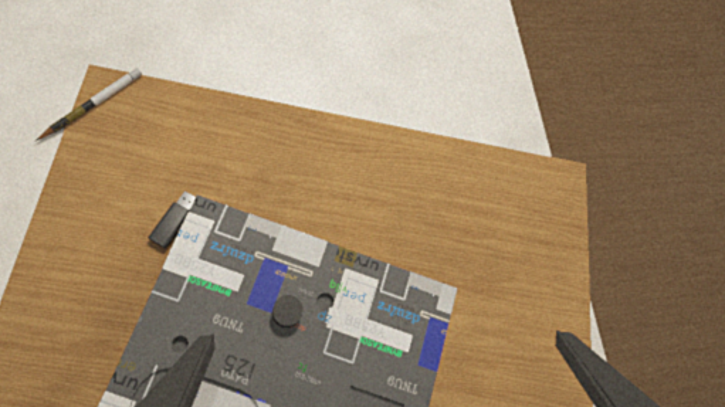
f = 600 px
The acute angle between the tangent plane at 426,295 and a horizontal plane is 0 degrees.
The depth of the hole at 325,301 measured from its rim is 5 mm.
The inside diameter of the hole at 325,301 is 13 mm.
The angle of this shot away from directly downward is 21 degrees.
